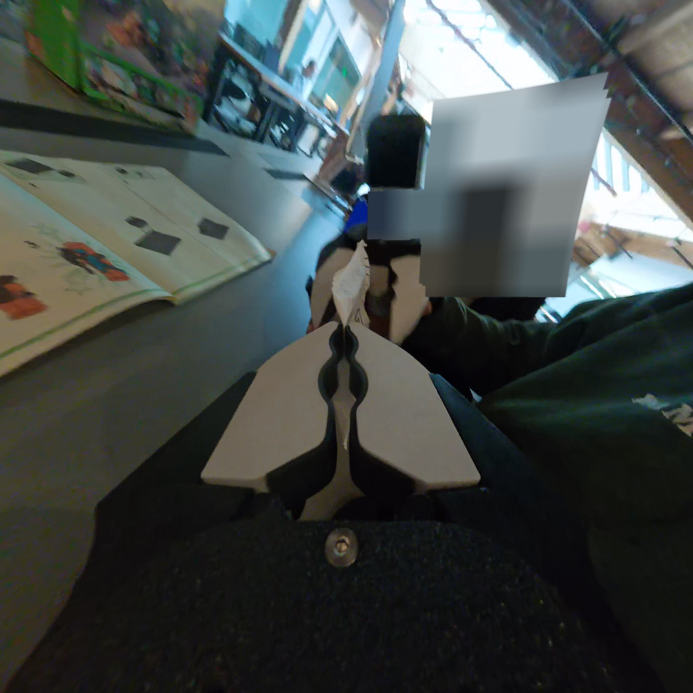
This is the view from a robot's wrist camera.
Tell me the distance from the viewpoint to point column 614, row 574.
I'd estimate 182 millimeters.
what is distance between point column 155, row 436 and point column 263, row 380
116 millimeters or so.
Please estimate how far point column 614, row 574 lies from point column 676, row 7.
Just about 4707 millimeters.
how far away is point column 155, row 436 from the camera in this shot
164 millimeters or so.
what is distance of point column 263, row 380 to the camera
I'd say 91 millimeters.
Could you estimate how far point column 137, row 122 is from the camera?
Depth: 436 millimeters.
